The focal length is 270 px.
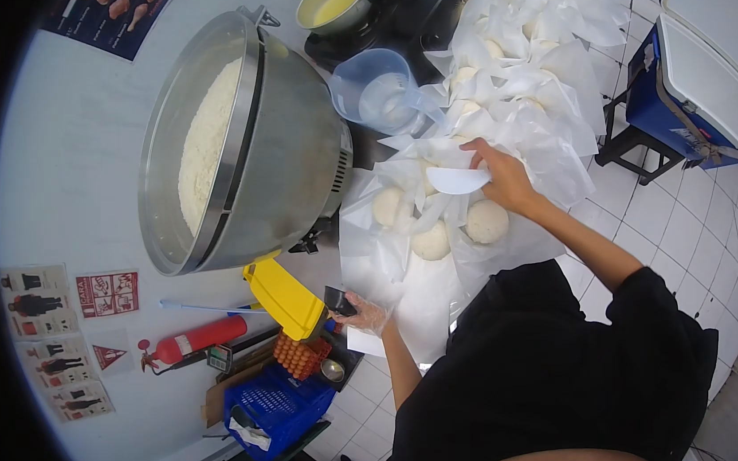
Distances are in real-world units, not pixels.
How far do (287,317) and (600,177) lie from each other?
1.64 meters

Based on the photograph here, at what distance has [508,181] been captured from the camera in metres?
0.35

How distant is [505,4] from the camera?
37.9 cm

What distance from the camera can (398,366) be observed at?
1.584 ft

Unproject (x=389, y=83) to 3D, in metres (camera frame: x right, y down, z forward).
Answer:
(0.035, -0.302, 0.502)

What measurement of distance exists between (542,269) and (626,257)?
7.06 inches

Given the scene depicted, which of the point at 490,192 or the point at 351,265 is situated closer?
the point at 490,192

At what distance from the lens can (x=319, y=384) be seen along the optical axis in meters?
1.61

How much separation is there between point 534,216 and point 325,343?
1525 mm

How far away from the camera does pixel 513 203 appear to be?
357 mm

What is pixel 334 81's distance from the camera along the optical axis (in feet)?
1.53

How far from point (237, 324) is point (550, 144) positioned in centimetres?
154.8

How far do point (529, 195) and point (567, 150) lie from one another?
16.1 centimetres

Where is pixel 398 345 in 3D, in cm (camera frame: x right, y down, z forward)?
(5.3, 23.5, 52.0)

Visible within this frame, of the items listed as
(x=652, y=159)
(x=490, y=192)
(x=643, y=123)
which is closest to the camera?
(x=490, y=192)

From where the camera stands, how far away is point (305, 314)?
105.3 centimetres

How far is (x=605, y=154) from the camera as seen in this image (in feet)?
3.00

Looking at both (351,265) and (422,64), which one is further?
(351,265)

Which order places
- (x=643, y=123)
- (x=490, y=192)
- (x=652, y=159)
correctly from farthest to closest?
1. (x=652, y=159)
2. (x=643, y=123)
3. (x=490, y=192)

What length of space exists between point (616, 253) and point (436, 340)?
1.353 ft

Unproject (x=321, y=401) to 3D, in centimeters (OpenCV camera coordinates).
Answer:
(-38.5, 123.3, 167.3)

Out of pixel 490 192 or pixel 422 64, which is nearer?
pixel 490 192

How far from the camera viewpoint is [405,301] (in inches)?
23.15
